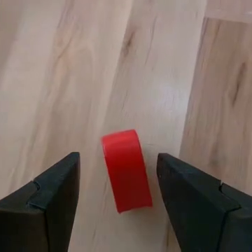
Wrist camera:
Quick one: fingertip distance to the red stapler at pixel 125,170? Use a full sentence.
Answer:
The separation between the fingertips and the red stapler at pixel 125,170 measures 7 mm.
